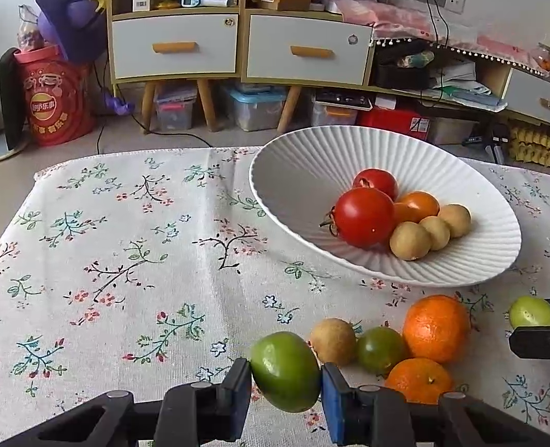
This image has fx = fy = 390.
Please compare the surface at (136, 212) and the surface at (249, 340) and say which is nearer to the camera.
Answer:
Should be the surface at (249, 340).
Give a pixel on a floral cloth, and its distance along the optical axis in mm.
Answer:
(100, 258), 251 millimetres
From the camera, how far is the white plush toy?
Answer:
The camera can't see the white plush toy from here.
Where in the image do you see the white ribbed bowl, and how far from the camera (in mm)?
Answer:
(296, 170), 305 millimetres
